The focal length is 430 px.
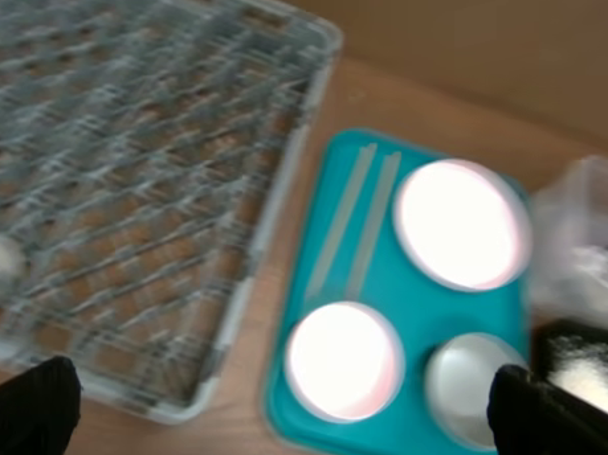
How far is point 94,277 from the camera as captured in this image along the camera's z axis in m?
0.459

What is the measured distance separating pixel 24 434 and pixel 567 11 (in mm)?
684

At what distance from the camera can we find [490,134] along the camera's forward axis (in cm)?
69.0

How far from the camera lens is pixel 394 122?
65.3 cm

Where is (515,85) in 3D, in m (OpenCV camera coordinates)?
(0.324, -0.218, 0.670)

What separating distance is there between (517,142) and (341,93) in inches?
11.60

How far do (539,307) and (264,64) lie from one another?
0.503 metres

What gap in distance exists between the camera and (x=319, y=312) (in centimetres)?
47.0

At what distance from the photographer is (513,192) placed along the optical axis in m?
0.629

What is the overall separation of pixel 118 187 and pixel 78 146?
0.233 feet

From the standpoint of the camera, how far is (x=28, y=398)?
2.95 inches

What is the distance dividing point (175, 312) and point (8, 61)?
38.2 centimetres

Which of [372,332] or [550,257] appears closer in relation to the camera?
[372,332]

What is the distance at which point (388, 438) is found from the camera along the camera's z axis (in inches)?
18.91

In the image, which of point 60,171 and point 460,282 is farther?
point 460,282

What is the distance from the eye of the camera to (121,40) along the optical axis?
0.569 metres

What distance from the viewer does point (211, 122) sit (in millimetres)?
561

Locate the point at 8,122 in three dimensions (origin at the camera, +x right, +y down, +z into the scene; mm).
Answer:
(-352, -125, 495)

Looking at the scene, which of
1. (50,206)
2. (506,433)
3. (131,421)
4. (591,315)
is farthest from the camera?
(591,315)

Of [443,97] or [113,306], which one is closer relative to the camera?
[113,306]

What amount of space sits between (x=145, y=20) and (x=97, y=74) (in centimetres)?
11.1

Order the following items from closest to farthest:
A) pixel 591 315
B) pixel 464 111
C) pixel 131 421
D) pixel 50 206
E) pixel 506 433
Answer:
pixel 506 433
pixel 131 421
pixel 50 206
pixel 591 315
pixel 464 111

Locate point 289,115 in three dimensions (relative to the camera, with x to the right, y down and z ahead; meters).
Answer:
(-0.021, -0.154, 0.593)
